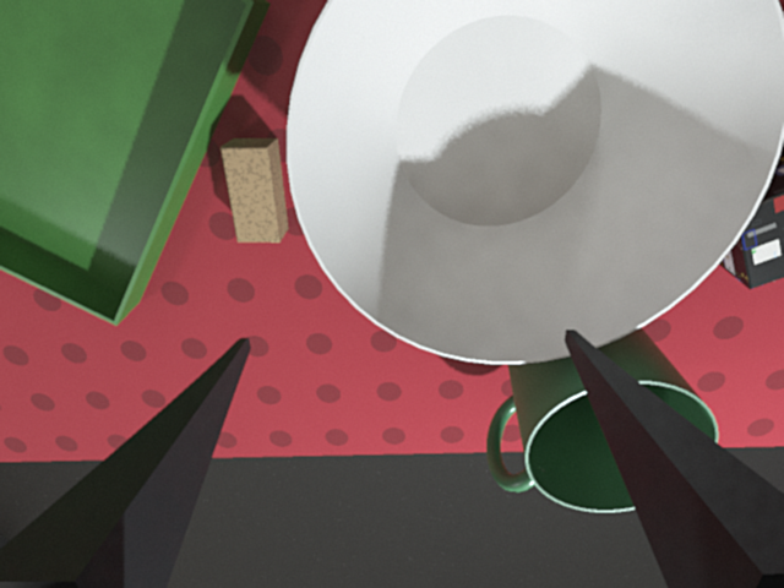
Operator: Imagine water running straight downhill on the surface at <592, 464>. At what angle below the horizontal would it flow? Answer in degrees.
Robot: 88
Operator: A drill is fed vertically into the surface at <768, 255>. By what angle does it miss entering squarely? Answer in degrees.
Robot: 0
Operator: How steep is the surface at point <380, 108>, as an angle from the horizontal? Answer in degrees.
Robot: 61
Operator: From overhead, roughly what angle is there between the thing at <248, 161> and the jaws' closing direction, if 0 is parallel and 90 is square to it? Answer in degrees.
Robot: 88
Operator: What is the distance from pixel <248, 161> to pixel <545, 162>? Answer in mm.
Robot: 165
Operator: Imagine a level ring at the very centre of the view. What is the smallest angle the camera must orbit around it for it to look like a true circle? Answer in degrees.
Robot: 30
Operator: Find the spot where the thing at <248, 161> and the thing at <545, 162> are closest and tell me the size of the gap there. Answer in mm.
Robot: 49
